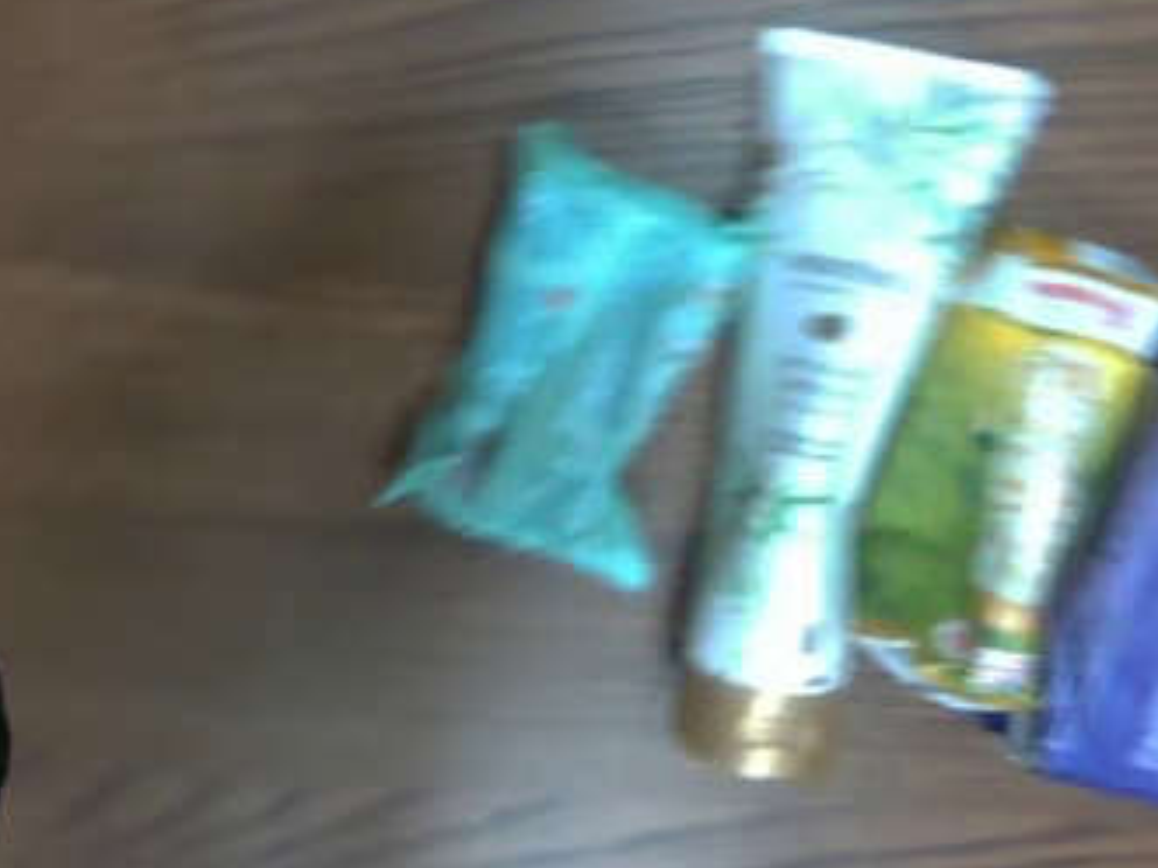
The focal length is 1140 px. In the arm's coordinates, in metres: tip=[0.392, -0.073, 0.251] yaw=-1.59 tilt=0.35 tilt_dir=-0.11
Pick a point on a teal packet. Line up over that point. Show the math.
Teal packet: pixel (617, 260)
Where the gripper would land: (546, 337)
Offset right in the image ≈ 0.020 m
Offset up in the image ≈ 0.021 m
Image right, in the arm's axes = (cos(yaw), sin(yaw)) = (cos(-1.59), sin(-1.59)) = (-0.019, -1.000)
Image up, in the arm's axes = (-sin(yaw), cos(yaw)) = (1.000, -0.019)
Move = offset right * image right + offset up * image up = 0.020 * (-0.019, -1.000) + 0.021 * (1.000, -0.019) = (0.021, -0.020) m
New position = tip + move = (0.392, -0.073) + (0.021, -0.020) = (0.413, -0.093) m
Distance to move = sqrt(0.021^2 + (-0.020)^2) = 0.029 m
Lined up already (within 0.02 m)? 0.029 >= 0.02, so no
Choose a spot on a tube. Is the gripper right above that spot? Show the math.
Tube: pixel (904, 124)
Where the gripper would land: (546, 337)
Offset right in the image ≈ 0.101 m
Offset up in the image ≈ 0.061 m
Image right, in the arm's axes = (cos(yaw), sin(yaw)) = (cos(-1.59), sin(-1.59)) = (-0.019, -1.000)
Image up, in the arm's axes = (-sin(yaw), cos(yaw)) = (1.000, -0.019)
Move = offset right * image right + offset up * image up = 0.101 * (-0.019, -1.000) + 0.061 * (1.000, -0.019) = (0.059, -0.102) m
New position = tip + move = (0.392, -0.073) + (0.059, -0.102) = (0.451, -0.175) m
Distance to move = sqrt(0.059^2 + (-0.102)^2) = 0.118 m
Lined up (within 0.02 m)? 0.118 >= 0.02, so no
